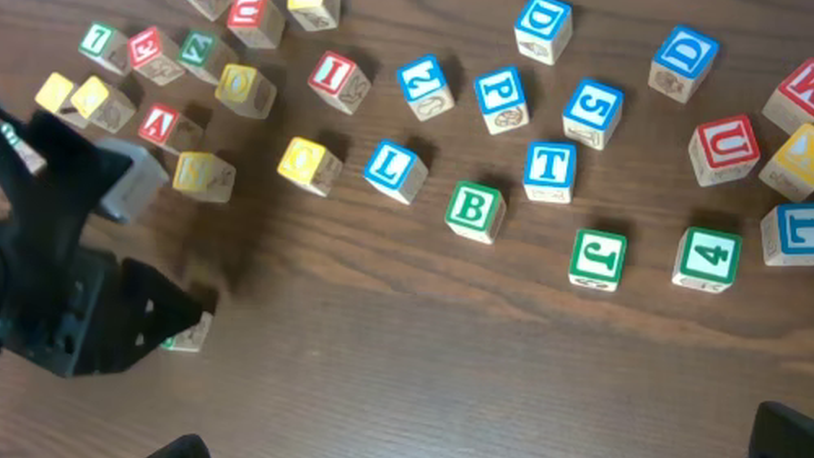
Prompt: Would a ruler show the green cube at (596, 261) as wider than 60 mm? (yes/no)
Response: No

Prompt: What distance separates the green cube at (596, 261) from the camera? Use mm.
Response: 319 mm

